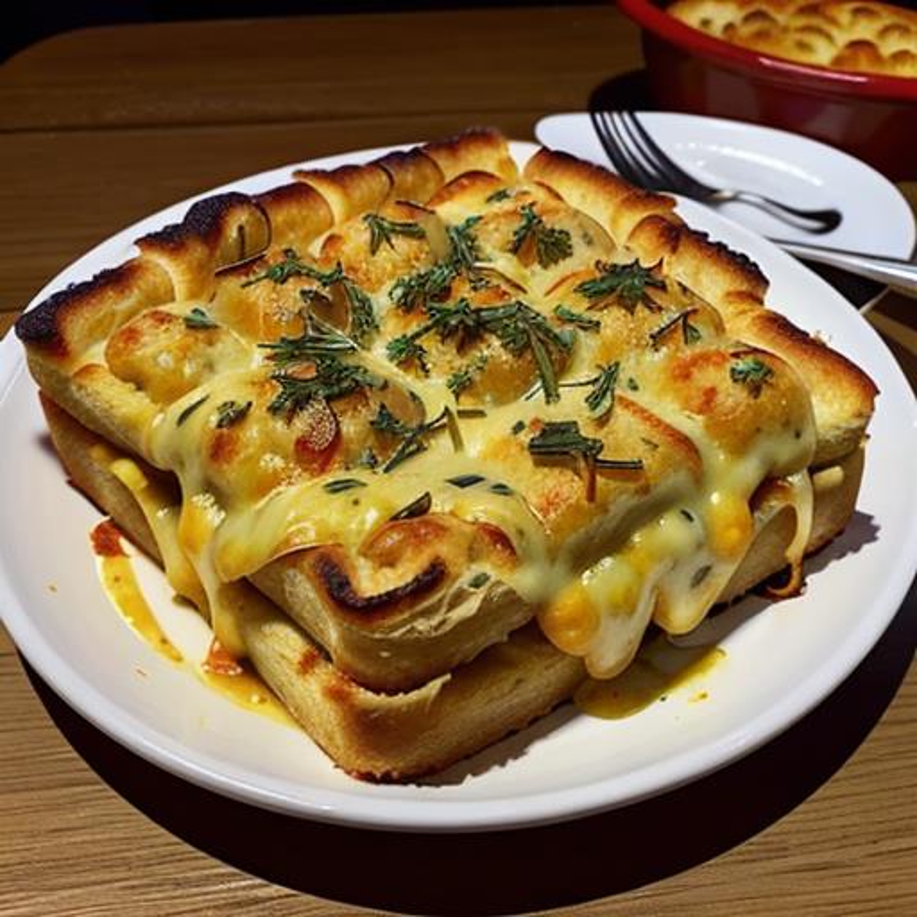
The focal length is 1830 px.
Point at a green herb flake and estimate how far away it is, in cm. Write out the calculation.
Position in the image: (575, 445)
Endpoints: (536, 434), (642, 466)
Apparent size = √((642 - 536)² + (466 - 434)²) = 111 px
Physical size ≈ 2.7 cm
Distance = focal length × physical size / apparent size = 1830 × 2.7 / 111 = 44.5 cm
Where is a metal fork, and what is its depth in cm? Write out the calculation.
Position in the image: (676, 179)
Endpoints: (595, 131), (828, 231)
Apparent size = √((828 - 595)² + (231 - 131)²) = 254 px
Physical size ≈ 9.5 cm
Distance = focal length × physical size / apparent size = 1830 × 9.5 / 254 = 68.4 cm
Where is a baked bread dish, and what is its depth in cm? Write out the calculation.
Position in the image: (446, 437)
Endpoints: (45, 409), (862, 459)
Apparent size = √((862 - 45)² + (459 - 409)²) = 819 px
Physical size ≈ 20.7 cm
Distance = focal length × physical size / apparent size = 1830 × 20.7 / 819 = 46.3 cm
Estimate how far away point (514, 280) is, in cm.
51.9
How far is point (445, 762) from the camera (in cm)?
43.2
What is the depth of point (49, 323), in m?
0.491
